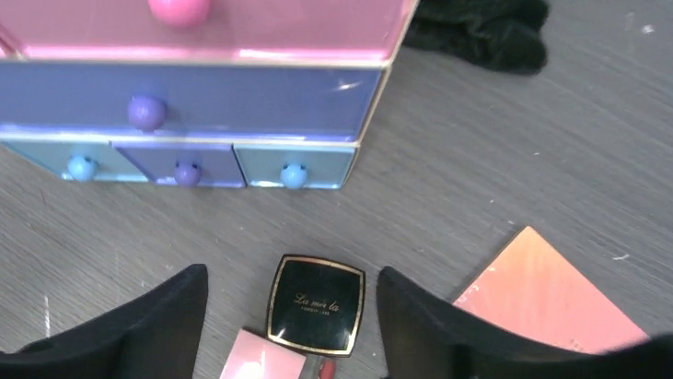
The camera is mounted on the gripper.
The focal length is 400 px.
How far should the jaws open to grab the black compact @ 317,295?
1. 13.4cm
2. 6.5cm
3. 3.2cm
2.
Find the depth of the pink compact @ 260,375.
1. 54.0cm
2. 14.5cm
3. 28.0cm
3.
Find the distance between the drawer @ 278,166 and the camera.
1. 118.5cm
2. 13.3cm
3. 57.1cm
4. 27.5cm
4.
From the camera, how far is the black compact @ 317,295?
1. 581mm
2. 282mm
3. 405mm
2.
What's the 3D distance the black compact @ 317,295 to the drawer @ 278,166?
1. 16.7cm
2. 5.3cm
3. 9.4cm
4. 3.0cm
3.
